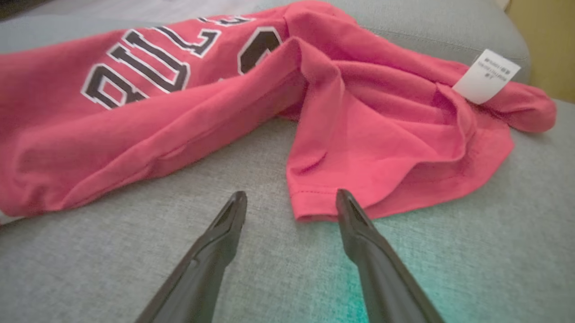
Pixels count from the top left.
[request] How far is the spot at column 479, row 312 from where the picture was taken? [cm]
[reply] Approx. 8.6 centimeters.
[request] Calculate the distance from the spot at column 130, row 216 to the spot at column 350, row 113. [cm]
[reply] Approx. 13.4 centimeters.
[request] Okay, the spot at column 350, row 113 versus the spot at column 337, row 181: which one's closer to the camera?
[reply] The spot at column 337, row 181.
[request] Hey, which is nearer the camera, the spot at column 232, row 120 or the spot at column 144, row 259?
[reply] The spot at column 144, row 259.
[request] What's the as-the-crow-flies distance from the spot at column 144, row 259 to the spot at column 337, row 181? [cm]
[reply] Approx. 9.8 centimeters.
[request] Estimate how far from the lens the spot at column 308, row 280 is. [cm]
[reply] Approx. 9.2 centimeters.
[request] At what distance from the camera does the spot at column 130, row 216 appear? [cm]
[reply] Approx. 10.6 centimeters.
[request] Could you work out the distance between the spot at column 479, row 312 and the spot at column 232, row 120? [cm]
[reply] Approx. 14.5 centimeters.
